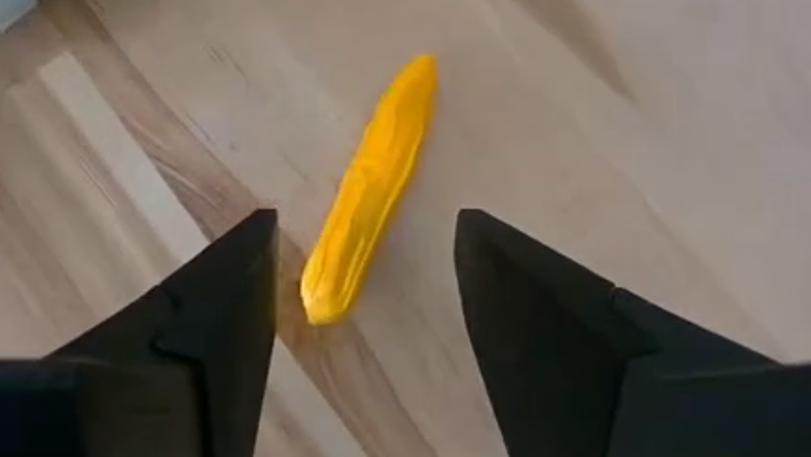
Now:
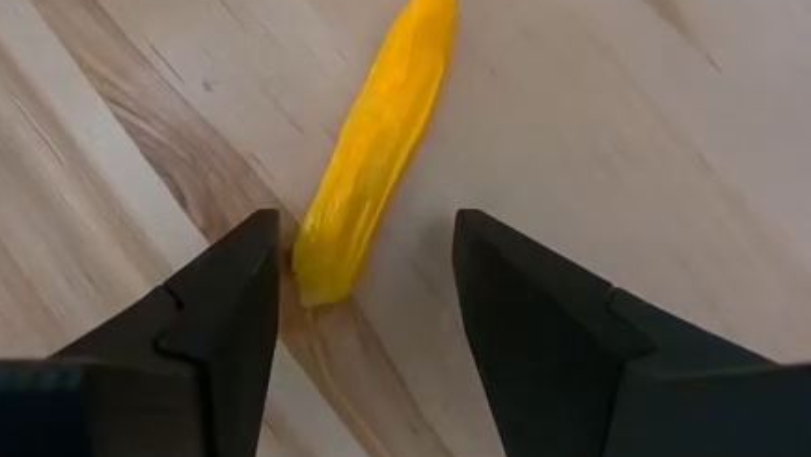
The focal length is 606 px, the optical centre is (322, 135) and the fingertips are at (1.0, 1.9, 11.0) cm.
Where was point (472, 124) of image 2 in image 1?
[450, 175]
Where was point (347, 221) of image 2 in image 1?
[345, 253]
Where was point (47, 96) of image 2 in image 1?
[102, 153]
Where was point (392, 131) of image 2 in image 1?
[382, 180]
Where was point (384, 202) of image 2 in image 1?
[376, 238]
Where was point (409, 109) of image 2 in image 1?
[395, 162]
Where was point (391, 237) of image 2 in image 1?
[383, 267]
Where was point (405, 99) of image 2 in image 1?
[392, 155]
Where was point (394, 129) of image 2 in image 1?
[383, 179]
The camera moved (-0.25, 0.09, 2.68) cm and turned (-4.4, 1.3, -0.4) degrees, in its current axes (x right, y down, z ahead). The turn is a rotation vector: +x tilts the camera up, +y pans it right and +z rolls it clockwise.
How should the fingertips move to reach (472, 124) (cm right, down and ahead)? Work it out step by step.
Same point in image 1: (450, 175)
Lens distortion: small
Without the rotation = (450, 175) rotated by (4.4, -1.3, 0.4) degrees = (435, 129)
Disparity in x = 435 − 472 = -37 px
Pixels from centre = 435 − 322 = 113 px
Depth = (focal length × move right − pixels from centre × move ahead) / disparity = (606 × (-0.25) − 113 × 2.68) / (-37) = (-151.5 − 302.84) / (-37) = -454.34 / (-37) = 12.3 cm
Right of the camera = (x − centre x) × depth / focal length = (472 − 322) × 12.3 / 606 = 3.0 cm
Down from the camera = (y − centre y) × depth / focal length = (124 − 135) × 12.3 / 606 = -0.2 cm
Offset = (right, down, depth) − fingertips = (3.0, -0.2, 12.3) − (1.0, 1.9, 11.0) = (2.0, -2.1, 1.3) cm
If I closed now, would that point be between the fingertips? no
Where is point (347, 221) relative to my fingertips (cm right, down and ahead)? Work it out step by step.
Same point in image 1: (345, 253)
Lens distortion: small
Without the rotation = (345, 253) rotated by (4.4, -1.3, 0.4) degrees = (330, 205)
Disparity in x = 330 − 347 = -17 px
Pixels from centre = 330 − 322 = 8 px
Depth = (focal length × move right − pixels from centre × move ahead) / disparity = (606 × (-0.25) − 8 × 2.68) / (-17) = (-151.5 − 21.44) / (-17) = -172.94 / (-17) = 10.2 cm
Right of the camera = (x − centre x) × depth / focal length = (347 − 322) × 10.2 / 606 = 0.4 cm
Down from the camera = (y − centre y) × depth / focal length = (221 − 135) × 10.2 / 606 = 1.4 cm
Offset = (right, down, depth) − fingertips = (0.4, 1.4, 10.2) − (1.0, 1.9, 11.0) = (-0.6, -0.5, -0.8) cm
If I closed now, would that point be between the fingertips? yes
